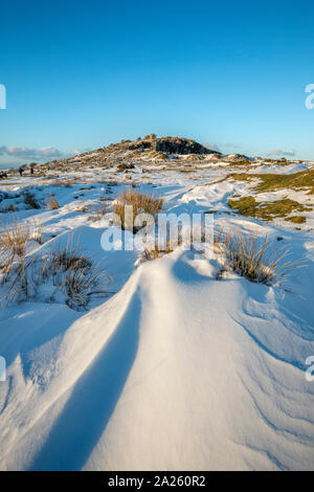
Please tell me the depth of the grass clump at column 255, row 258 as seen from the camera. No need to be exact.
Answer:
approximately 6 ft
